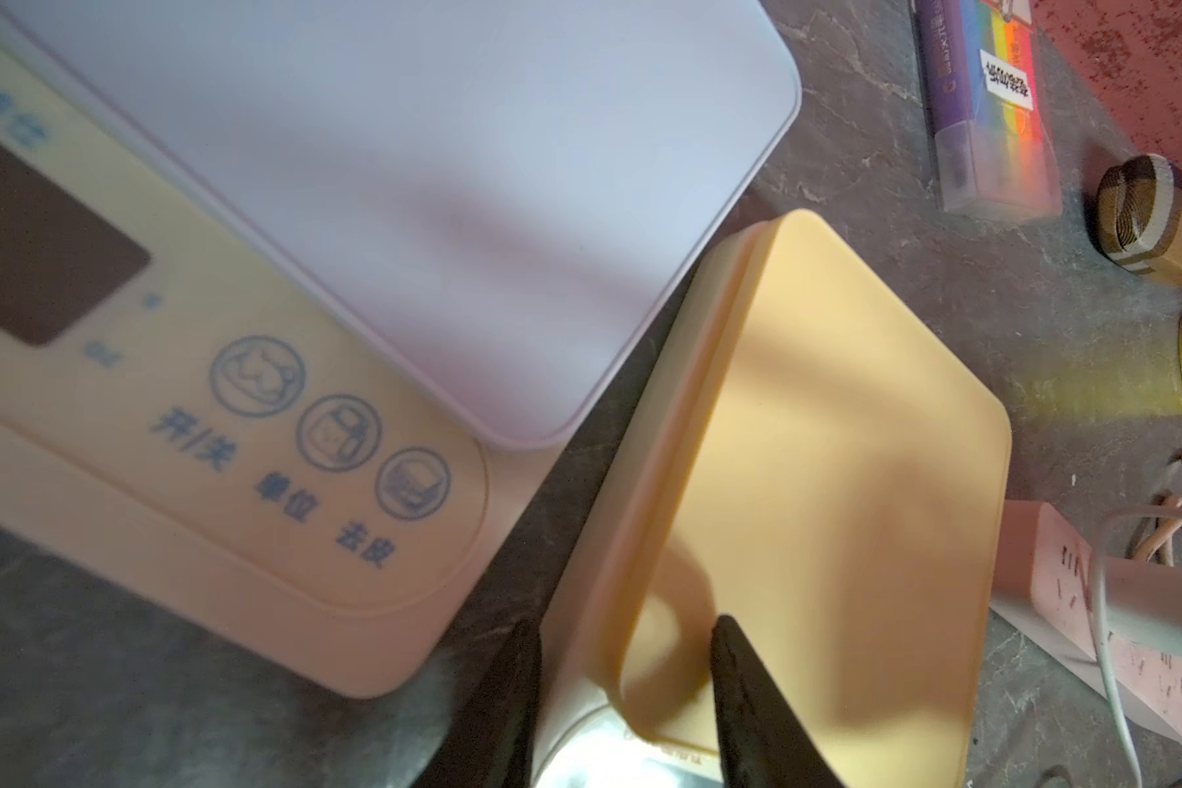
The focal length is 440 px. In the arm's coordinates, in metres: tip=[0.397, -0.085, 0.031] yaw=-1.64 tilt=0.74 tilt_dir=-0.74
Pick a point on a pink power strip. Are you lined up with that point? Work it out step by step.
Pink power strip: pixel (1044, 551)
Going straight down, the gripper lands at: (626, 641)
Error right in the image ≈ 0.198 m
Error up in the image ≈ -0.006 m, after correcting for the viewing angle (in raw pixels, the point is above the landing spot)
Image right, in the arm's axes = (cos(yaw), sin(yaw)) = (cos(-1.64), sin(-1.64)) = (-0.069, -0.998)
Image up, in the arm's axes = (-sin(yaw), cos(yaw)) = (0.998, -0.069)
Move = error right × image right + error up × image up = 0.198 × (-0.069, -0.998) + (-0.006) × (0.998, -0.069) = (-0.020, -0.197) m
Goal = tip + move = (0.397, -0.085) + (-0.020, -0.197) = (0.377, -0.282) m
Distance to move = √((-0.020)² + (-0.197)²) = 0.198 m
Lined up (within 0.02 m)? 0.198 ≥ 0.02, so no
